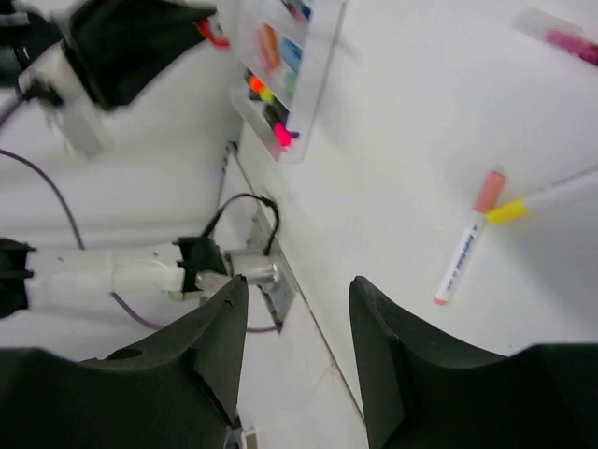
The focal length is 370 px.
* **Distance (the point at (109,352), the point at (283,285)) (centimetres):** 98
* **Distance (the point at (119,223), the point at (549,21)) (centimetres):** 93
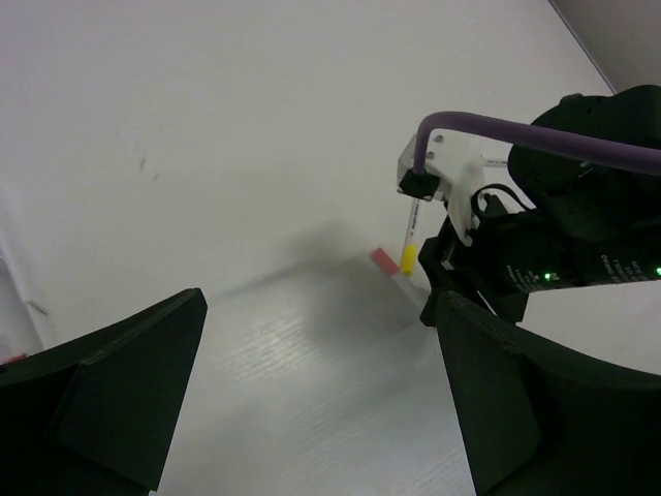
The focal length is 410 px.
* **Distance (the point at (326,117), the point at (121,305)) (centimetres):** 28
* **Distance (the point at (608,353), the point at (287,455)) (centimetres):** 39
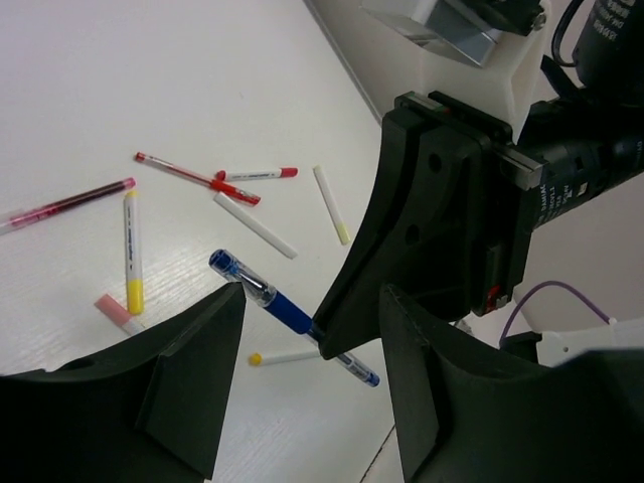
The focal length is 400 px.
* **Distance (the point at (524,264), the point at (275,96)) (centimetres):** 49
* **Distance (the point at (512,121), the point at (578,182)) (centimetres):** 6
